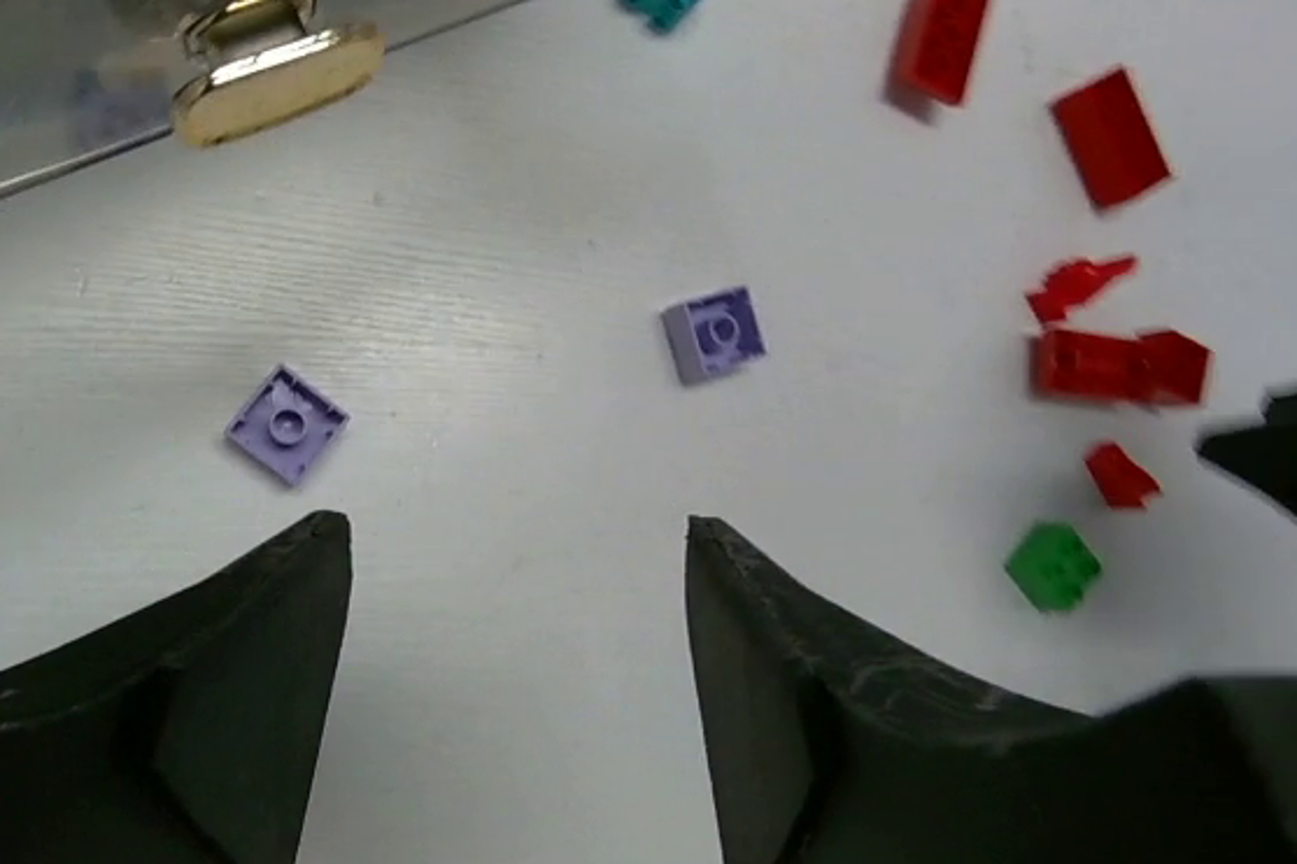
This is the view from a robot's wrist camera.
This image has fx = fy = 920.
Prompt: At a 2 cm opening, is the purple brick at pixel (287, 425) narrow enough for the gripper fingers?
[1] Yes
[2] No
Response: [2] No

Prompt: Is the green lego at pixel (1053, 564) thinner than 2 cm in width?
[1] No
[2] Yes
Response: [1] No

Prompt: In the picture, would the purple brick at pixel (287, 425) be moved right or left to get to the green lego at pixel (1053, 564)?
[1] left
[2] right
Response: [2] right

